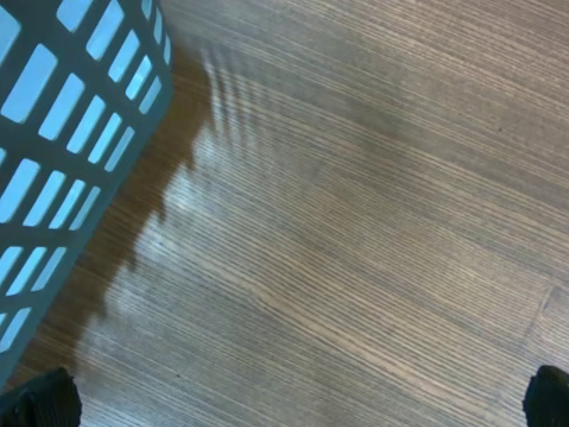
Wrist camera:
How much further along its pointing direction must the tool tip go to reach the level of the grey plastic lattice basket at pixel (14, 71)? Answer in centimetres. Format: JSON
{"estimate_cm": 7.6}
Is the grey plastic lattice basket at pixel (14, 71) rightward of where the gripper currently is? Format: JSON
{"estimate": false}
